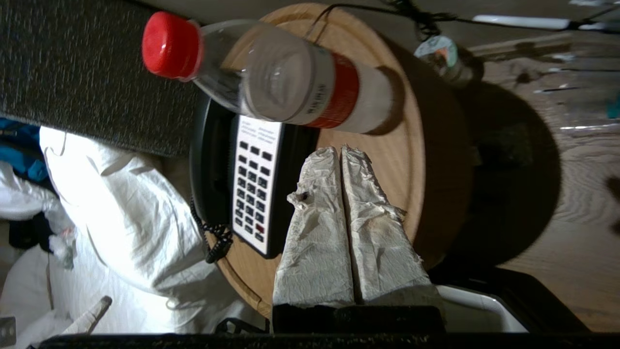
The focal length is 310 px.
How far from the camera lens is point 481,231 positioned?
31.61 inches

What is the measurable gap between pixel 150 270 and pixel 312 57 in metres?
0.606

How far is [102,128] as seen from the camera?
1.749ft

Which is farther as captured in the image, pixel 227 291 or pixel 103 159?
pixel 227 291

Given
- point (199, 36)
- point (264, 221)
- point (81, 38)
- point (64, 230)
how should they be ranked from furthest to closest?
1. point (64, 230)
2. point (81, 38)
3. point (264, 221)
4. point (199, 36)

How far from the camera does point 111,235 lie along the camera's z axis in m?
0.642

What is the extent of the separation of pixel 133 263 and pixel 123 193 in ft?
0.479

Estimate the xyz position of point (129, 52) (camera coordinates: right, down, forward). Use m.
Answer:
(-0.316, -0.217, 0.547)

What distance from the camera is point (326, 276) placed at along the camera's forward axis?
71 millimetres

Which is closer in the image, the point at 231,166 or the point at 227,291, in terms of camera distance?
the point at 231,166

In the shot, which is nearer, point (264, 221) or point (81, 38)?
point (264, 221)

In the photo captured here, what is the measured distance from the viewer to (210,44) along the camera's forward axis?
0.175m

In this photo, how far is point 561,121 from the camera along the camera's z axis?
669 millimetres

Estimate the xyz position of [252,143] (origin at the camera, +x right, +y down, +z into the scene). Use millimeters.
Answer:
(-68, -39, 374)

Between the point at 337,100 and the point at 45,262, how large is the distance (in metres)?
1.907

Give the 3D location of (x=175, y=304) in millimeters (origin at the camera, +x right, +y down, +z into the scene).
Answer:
(-292, 283, 681)

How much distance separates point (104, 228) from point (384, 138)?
623 mm

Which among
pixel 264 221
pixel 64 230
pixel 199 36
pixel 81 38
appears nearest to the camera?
pixel 199 36

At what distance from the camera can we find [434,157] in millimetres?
289

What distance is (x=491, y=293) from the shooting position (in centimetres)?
59.4

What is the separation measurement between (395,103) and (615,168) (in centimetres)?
63.4

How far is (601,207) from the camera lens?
63.7 centimetres

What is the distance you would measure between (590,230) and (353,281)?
83.7 centimetres
